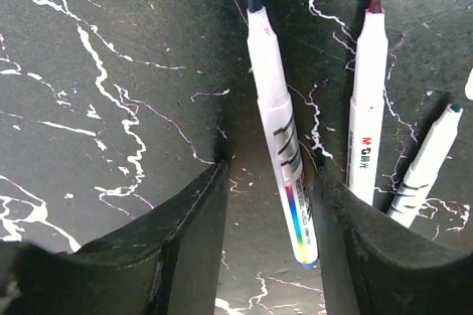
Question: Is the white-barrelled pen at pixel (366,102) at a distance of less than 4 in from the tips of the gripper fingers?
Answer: yes

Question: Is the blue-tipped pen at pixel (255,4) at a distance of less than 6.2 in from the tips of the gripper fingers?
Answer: yes

